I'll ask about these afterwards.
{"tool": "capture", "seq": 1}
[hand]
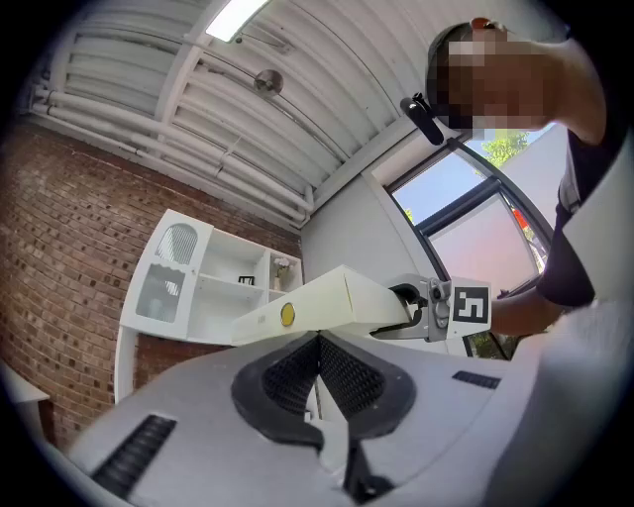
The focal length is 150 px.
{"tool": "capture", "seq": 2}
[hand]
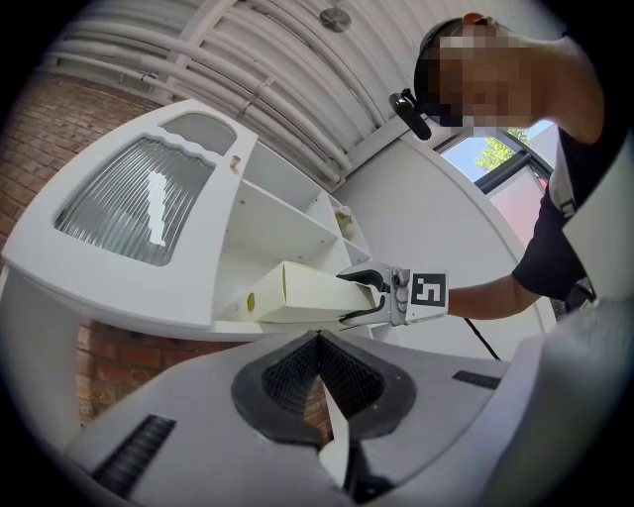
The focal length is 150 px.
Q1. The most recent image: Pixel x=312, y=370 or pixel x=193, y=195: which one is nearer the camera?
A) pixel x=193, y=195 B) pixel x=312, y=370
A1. B

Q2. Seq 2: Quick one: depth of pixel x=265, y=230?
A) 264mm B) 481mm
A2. B

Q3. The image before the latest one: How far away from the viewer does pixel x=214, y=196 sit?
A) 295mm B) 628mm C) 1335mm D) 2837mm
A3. C

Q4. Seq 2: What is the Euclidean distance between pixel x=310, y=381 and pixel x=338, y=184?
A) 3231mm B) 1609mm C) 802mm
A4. B

